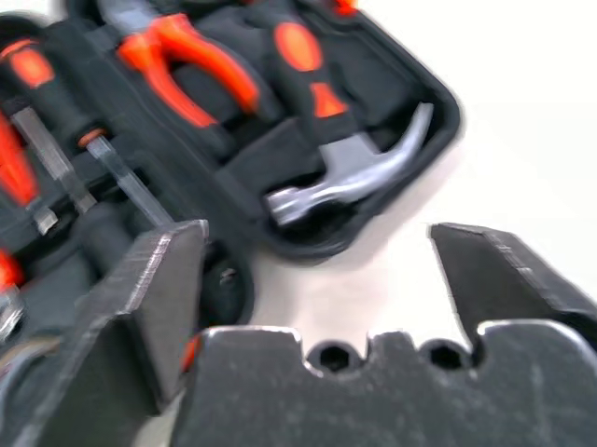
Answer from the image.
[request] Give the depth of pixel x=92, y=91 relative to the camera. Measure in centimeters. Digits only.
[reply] 19.4
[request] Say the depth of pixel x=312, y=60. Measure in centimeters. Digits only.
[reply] 19.6
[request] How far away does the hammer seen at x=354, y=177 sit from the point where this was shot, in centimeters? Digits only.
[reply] 18.7
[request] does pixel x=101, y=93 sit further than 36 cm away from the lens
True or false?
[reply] False.
